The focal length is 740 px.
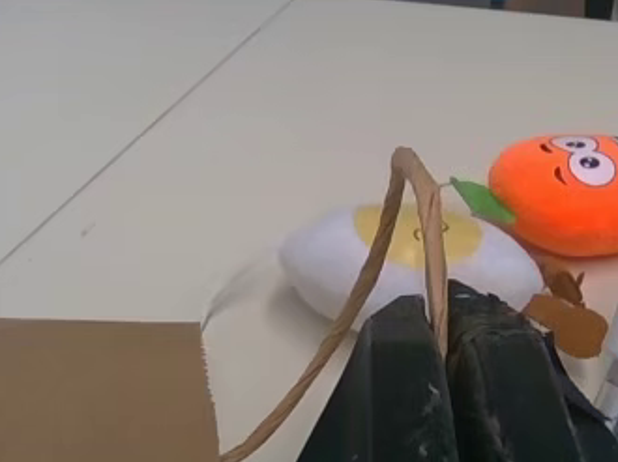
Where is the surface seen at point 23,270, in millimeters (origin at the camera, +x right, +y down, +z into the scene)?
(-118, 17, 320)

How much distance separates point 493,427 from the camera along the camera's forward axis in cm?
6.2

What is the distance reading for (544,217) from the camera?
0.292m

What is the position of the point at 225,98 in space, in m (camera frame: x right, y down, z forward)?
(-0.050, -0.081, 0.464)

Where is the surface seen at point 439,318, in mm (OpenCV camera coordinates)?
(15, 10, 82)

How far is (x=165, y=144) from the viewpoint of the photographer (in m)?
0.415

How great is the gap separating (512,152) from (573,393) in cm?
25.6

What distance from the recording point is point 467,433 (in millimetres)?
65

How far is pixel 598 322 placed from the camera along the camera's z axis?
24.8 centimetres

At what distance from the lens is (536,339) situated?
0.244ft

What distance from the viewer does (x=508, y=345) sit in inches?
2.87

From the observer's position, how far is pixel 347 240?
0.270 metres

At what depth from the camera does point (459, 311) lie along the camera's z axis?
0.269 feet
